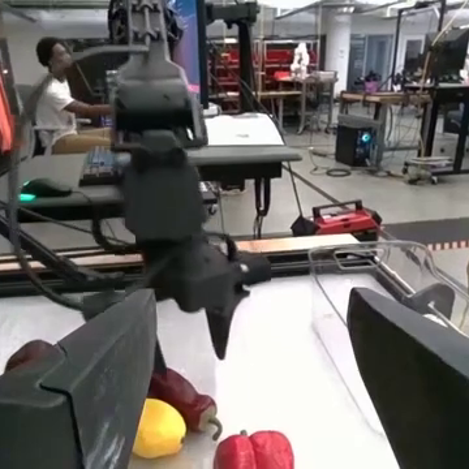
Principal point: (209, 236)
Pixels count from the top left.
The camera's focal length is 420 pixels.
Where is the yellow lemon located with respect to the camera? Answer as x, y, z in inches, with axes x right, y down, z forward.
=> -1.9, 7.1, 15.2
Hey, could you tell me where the red pepper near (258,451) sits relative to the gripper camera? Give me x, y, z in inches, with the axes defined as x right, y down, z forward.
=> 1.4, 6.6, 13.1
